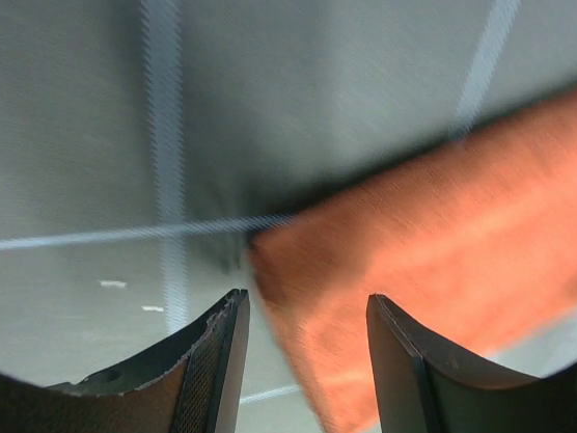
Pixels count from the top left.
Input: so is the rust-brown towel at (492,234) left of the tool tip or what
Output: No
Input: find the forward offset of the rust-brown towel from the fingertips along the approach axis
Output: About 4 cm, forward only.
